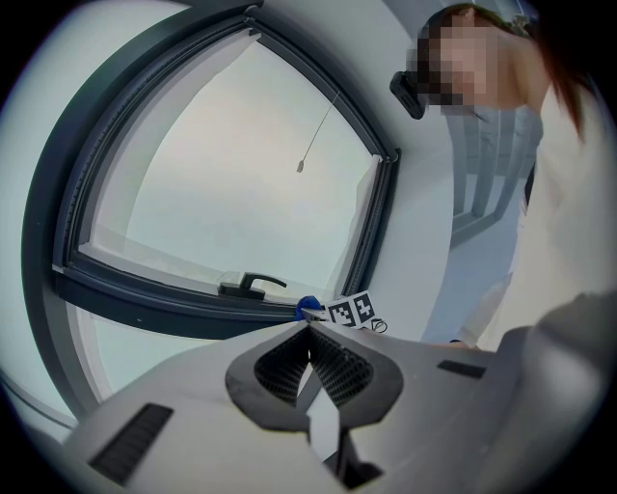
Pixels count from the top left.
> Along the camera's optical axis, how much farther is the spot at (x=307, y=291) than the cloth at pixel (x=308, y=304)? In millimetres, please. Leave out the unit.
109
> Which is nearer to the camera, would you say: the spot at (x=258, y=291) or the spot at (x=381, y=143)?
spot at (x=258, y=291)
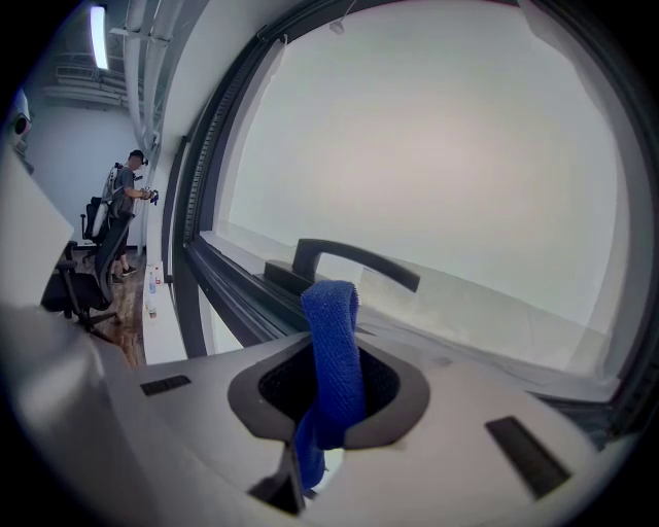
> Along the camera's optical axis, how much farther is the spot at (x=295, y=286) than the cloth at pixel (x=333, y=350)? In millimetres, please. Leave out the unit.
86
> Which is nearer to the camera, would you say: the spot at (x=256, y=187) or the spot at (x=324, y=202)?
spot at (x=324, y=202)
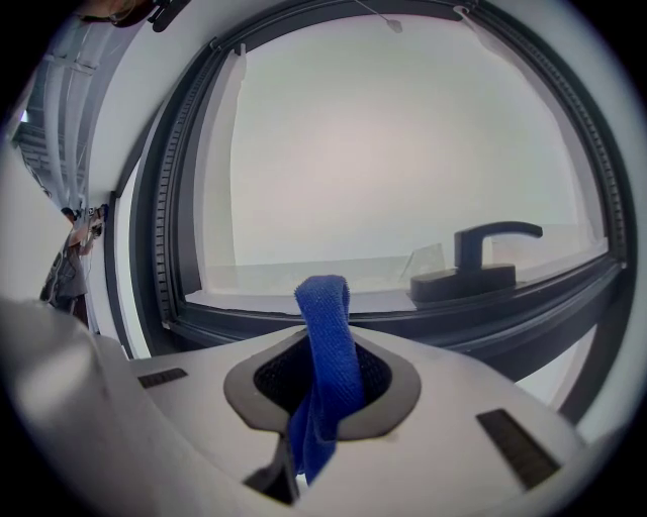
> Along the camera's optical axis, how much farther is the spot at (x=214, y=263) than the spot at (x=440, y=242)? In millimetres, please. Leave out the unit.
85
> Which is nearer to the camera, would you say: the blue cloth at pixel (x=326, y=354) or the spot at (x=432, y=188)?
blue cloth at pixel (x=326, y=354)
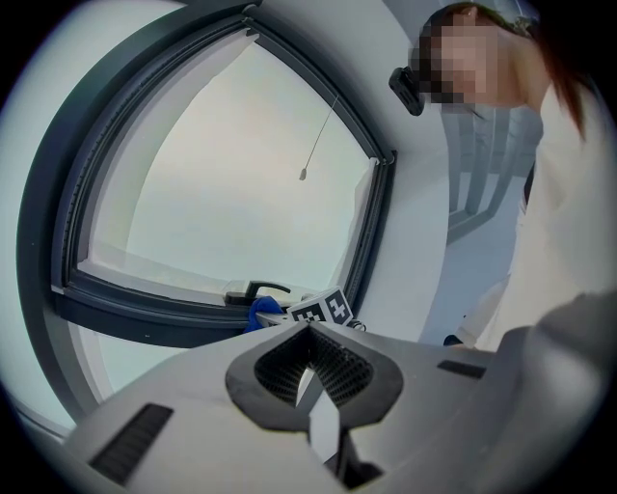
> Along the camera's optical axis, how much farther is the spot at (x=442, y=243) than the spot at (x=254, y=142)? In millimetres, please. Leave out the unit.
101
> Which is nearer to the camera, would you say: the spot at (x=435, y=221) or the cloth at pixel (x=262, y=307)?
cloth at pixel (x=262, y=307)
